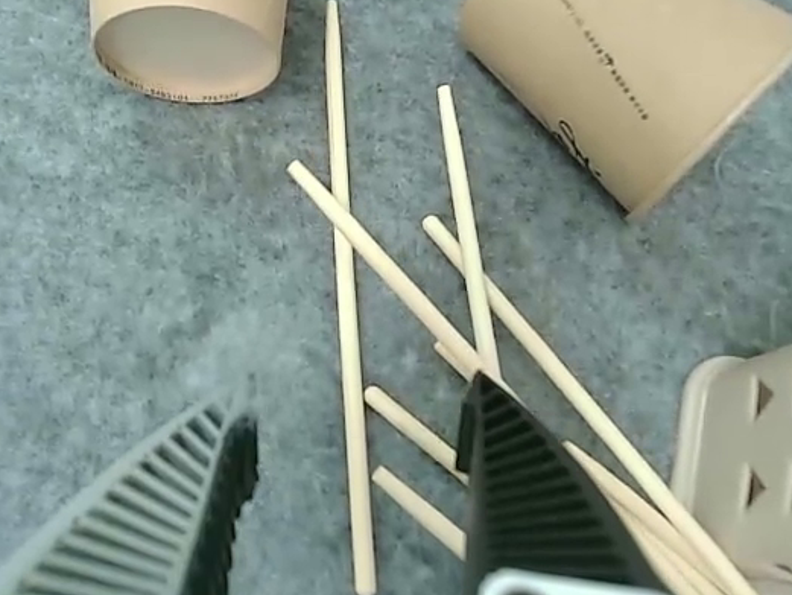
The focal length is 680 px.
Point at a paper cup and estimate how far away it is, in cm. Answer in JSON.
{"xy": [190, 3], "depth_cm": 17.5}
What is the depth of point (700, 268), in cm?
22.4
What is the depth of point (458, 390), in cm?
20.0
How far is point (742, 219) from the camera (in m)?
0.23
